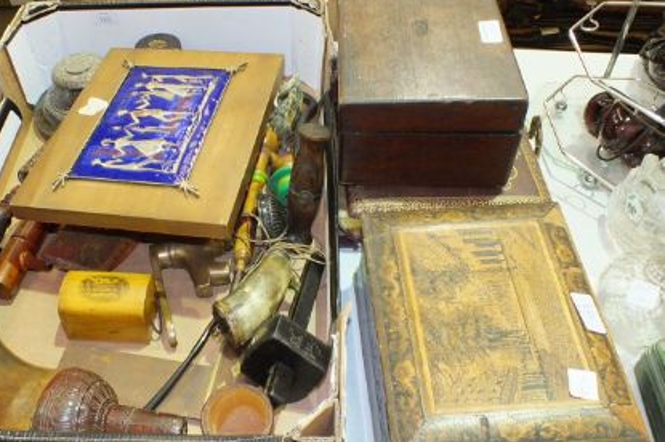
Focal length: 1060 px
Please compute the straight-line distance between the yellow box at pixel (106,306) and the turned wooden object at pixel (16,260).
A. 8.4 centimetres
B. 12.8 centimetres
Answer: B
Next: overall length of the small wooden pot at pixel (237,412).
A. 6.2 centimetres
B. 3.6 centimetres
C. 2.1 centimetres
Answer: A
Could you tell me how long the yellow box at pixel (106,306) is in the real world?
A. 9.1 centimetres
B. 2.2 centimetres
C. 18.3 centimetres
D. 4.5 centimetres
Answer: A
